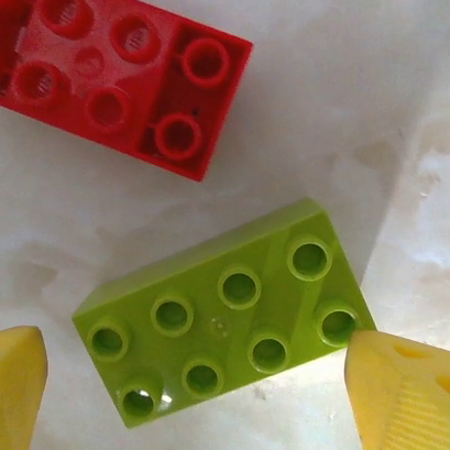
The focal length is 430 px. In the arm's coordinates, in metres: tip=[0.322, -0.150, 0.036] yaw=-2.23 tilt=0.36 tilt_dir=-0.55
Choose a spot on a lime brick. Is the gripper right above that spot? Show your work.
Lime brick: at (221, 310)
Going straight down, the gripper lands at: (196, 338)
Error right in the image ≈ 0.006 m
Error up in the image ≈ 0.007 m
Image right, in the arm's axes = (cos(yaw), sin(yaw)) = (cos(-2.23), sin(-2.23)) = (-0.612, -0.790)
Image up, in the arm's axes = (-sin(yaw), cos(yaw)) = (0.790, -0.612)
Move = error right × image right + error up × image up = 0.006 × (-0.612, -0.790) + 0.007 × (0.790, -0.612) = (0.002, -0.009) m
New position = tip + move = (0.322, -0.150) + (0.002, -0.009) = (0.324, -0.159) m
Length of the move = √(0.002² + (-0.009)²) = 0.009 m
Lined up (within 0.02 m)? 0.009 < 0.02, so yes
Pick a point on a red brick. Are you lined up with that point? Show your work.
Red brick: at (95, 57)
Going straight down, the gripper lands at: (196, 338)
Error right in the image ≈ -0.022 m
Error up in the image ≈ 0.063 m
Image right, in the arm's axes = (cos(yaw), sin(yaw)) = (cos(-2.23), sin(-2.23)) = (-0.612, -0.790)
Image up, in the arm's axes = (-sin(yaw), cos(yaw)) = (0.790, -0.612)
Move = error right × image right + error up × image up = -0.022 × (-0.612, -0.790) + 0.063 × (0.790, -0.612) = (0.063, -0.021) m
New position = tip + move = (0.322, -0.150) + (0.063, -0.021) = (0.385, -0.171) m
Length of the move = √(0.063² + (-0.021)²) = 0.066 m
Lined up (within 0.02 m)? 0.066 ≥ 0.02, so no
